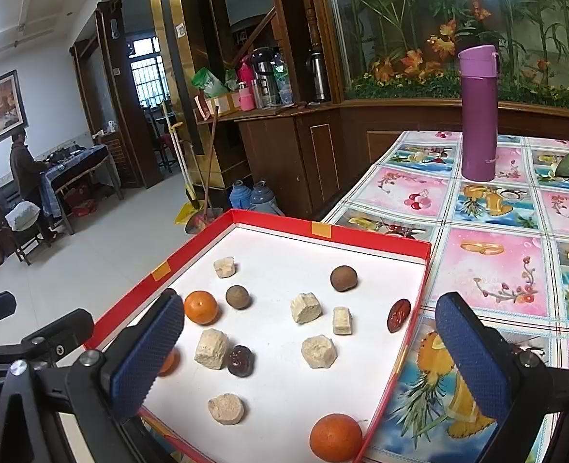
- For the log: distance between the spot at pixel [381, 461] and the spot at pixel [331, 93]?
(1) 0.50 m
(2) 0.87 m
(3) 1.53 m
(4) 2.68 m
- (3)
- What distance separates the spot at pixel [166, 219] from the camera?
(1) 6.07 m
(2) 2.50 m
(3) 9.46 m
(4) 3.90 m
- (2)
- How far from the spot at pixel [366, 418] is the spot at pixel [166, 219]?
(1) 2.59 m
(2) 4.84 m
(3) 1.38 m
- (1)
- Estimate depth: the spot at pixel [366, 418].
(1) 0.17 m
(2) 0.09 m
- (1)
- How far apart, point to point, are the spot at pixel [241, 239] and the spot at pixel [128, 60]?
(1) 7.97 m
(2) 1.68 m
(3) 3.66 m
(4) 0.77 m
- (3)
